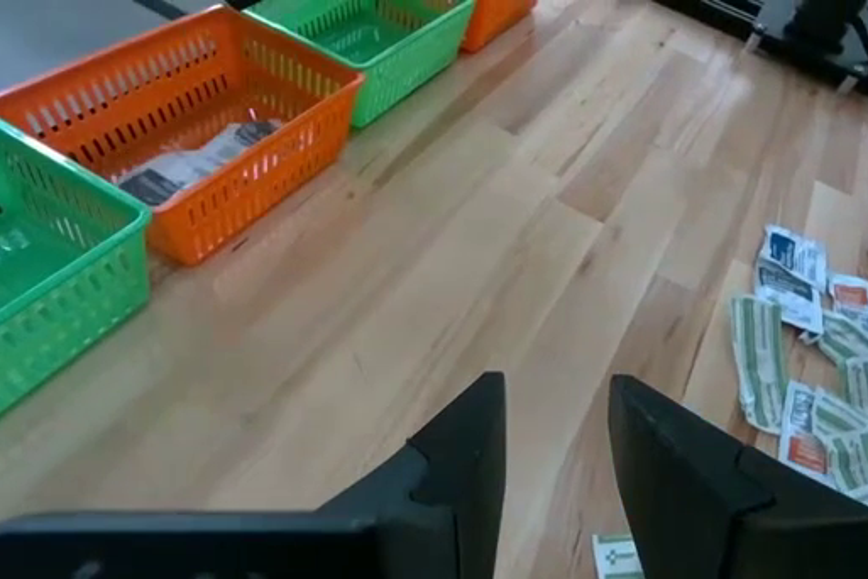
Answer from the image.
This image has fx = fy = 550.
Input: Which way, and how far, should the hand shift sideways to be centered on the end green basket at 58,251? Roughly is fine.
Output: 24 cm left, approximately.
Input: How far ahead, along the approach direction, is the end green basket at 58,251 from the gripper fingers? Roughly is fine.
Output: Close to 17 cm.
